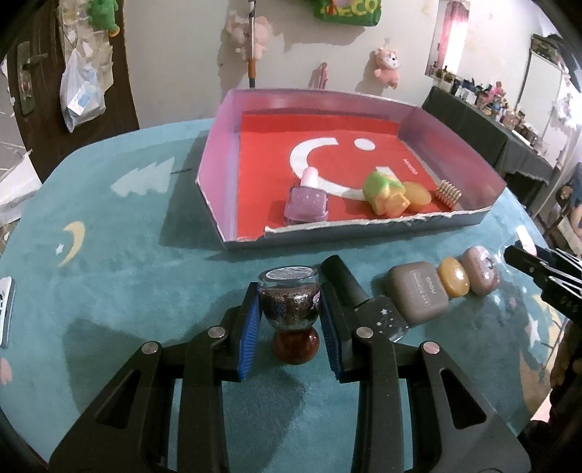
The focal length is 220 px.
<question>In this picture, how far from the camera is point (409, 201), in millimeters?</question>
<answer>205 millimeters</answer>
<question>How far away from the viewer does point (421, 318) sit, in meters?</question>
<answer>0.128 meters</answer>
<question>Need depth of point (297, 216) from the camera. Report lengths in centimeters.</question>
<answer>17.4 centimeters</answer>
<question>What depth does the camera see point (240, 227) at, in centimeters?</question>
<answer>18.6 centimeters</answer>
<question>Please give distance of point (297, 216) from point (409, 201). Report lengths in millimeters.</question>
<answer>122 millimeters</answer>
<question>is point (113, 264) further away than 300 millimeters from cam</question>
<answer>no</answer>
